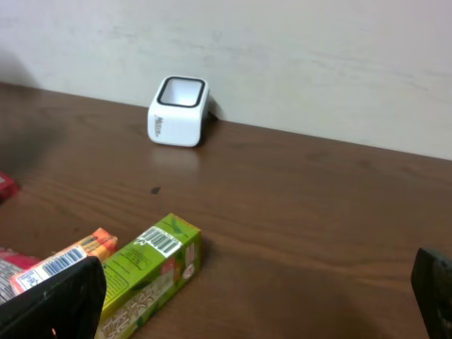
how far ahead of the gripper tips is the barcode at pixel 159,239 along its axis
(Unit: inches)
Roughly 5.1 inches

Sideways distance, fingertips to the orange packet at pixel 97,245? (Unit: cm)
Left: 12.4 centimetres

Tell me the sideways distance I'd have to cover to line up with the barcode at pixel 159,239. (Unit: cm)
Left: 7.7 centimetres

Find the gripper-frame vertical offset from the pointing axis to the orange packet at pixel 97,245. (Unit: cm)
Down: 8.5 centimetres

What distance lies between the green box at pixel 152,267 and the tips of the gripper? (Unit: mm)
Roughly 156 millimetres

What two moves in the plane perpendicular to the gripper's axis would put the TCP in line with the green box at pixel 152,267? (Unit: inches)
Left: 3.0 inches and down: 3.6 inches

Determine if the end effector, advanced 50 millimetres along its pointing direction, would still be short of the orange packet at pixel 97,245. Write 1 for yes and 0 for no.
1

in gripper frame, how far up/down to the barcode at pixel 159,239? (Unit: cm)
Down: 8.6 centimetres

